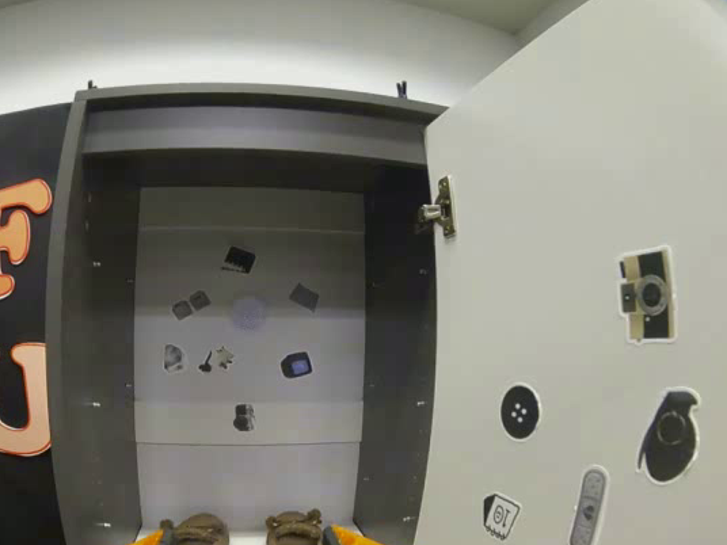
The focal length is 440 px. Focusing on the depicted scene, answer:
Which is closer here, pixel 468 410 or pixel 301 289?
pixel 468 410

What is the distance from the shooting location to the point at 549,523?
21.8 cm

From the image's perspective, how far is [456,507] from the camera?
1.034 feet

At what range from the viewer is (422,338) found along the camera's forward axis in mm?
476

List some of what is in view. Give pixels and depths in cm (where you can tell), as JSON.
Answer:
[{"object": "white door", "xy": [627, 250]}, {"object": "metal hinge", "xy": [438, 210], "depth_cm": 41.0}, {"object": "cabinet", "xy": [247, 305], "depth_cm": 63.7}]

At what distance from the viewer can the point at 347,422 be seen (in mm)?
632

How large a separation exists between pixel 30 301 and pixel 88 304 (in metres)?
0.490

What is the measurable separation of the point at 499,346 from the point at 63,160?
0.381m

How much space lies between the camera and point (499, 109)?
31.5 cm

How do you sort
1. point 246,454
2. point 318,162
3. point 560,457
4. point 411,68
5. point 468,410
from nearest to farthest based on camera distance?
1. point 560,457
2. point 468,410
3. point 318,162
4. point 246,454
5. point 411,68

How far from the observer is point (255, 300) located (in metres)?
0.643

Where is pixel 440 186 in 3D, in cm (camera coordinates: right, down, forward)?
(7.5, -9.4, 41.4)

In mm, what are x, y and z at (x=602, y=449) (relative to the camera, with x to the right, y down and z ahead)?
(139, 98, 202)

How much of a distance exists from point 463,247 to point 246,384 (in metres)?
0.400

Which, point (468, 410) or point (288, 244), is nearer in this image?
point (468, 410)

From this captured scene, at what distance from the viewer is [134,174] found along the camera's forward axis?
1.560 feet

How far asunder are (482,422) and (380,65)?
1172 mm

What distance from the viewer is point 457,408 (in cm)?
35.2
